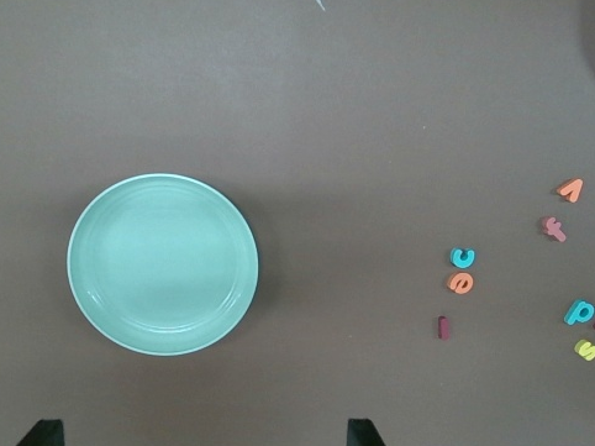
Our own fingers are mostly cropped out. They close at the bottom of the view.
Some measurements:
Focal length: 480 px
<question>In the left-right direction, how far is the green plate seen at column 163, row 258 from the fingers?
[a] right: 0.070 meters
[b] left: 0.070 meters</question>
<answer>b</answer>
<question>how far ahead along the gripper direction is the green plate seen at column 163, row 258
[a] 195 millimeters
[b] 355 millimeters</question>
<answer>b</answer>
